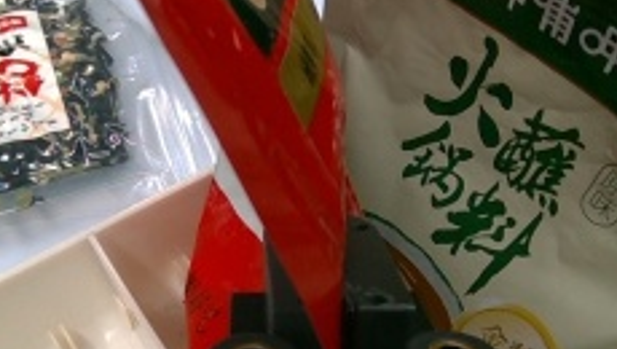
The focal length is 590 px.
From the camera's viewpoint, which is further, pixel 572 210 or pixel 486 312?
pixel 486 312

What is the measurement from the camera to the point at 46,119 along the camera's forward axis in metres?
0.259

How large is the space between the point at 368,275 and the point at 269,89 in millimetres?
32

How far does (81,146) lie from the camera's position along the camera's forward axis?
0.253 metres

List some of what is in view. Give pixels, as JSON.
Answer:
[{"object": "red film", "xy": [288, 154]}]

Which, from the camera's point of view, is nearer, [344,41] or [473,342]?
[473,342]

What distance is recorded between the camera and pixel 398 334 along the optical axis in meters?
0.077

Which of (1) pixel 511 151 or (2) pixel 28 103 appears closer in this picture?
(1) pixel 511 151

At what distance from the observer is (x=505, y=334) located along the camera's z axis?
0.157 meters

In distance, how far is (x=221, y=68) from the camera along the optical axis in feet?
0.203

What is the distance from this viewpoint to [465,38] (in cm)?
14.6

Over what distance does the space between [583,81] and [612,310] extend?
5.4 centimetres

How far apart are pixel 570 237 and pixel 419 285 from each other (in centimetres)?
4.6

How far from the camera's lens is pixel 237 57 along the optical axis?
6.4 cm

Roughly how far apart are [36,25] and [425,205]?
23.8 centimetres

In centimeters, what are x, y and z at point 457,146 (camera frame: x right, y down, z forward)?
(3.9, -0.7, 16.0)

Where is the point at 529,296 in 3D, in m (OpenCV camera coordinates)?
(0.056, 0.031, 0.151)

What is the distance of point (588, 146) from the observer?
0.130m
